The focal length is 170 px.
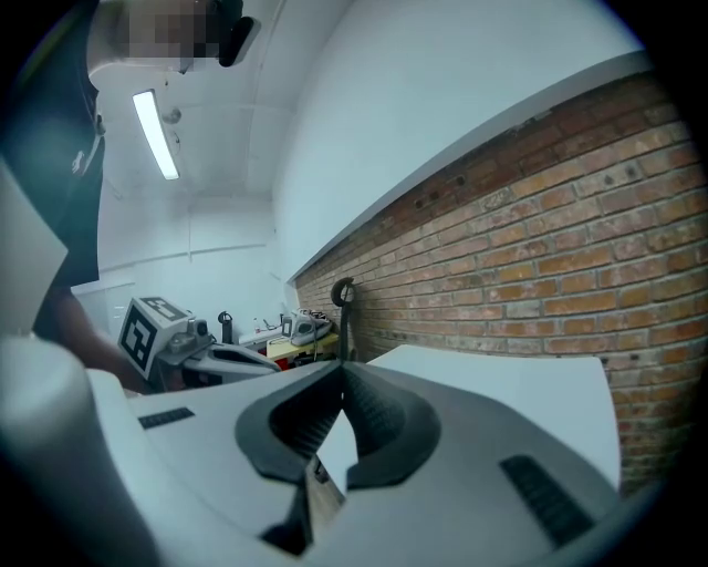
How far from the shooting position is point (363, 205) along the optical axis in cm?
71.7

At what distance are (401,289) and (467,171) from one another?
56.1cm

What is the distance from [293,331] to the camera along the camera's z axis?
45.15 inches

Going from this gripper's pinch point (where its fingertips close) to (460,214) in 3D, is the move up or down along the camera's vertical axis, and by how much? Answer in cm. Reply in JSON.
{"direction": "up", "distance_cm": 29.0}

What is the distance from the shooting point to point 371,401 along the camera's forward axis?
0.259 feet

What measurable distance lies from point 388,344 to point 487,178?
34.72 inches

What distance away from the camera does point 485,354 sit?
47.3 centimetres

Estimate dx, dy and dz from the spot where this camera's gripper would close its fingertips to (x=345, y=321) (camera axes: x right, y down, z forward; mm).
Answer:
(-25, 132, 674)

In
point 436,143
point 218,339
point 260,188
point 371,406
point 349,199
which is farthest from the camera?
point 260,188

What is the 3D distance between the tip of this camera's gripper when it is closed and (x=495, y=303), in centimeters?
57.6

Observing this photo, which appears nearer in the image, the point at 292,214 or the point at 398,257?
the point at 398,257

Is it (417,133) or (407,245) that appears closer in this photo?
(417,133)

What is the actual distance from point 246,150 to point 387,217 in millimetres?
2121

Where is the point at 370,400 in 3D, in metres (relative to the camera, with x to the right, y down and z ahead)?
(0.010, 0.064, 0.080)

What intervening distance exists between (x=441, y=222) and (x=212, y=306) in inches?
102.86

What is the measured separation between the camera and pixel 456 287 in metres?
0.56

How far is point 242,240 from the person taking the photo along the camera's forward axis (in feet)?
7.28

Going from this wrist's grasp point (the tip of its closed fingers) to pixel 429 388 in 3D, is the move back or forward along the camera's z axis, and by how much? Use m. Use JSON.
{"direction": "back", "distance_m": 0.035}

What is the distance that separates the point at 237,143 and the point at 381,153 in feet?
6.60

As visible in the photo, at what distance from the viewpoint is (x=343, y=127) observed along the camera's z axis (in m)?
0.72

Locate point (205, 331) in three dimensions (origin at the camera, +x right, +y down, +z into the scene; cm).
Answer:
(-20.0, 6.7, 18.0)

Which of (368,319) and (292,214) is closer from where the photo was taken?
(368,319)

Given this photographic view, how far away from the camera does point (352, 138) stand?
687mm

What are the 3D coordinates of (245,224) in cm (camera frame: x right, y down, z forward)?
(-165.9, -90.3, 226.2)

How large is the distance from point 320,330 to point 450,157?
50.27 inches

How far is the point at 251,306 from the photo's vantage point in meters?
2.16

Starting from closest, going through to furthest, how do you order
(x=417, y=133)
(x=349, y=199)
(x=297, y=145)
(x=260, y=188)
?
(x=417, y=133)
(x=349, y=199)
(x=297, y=145)
(x=260, y=188)
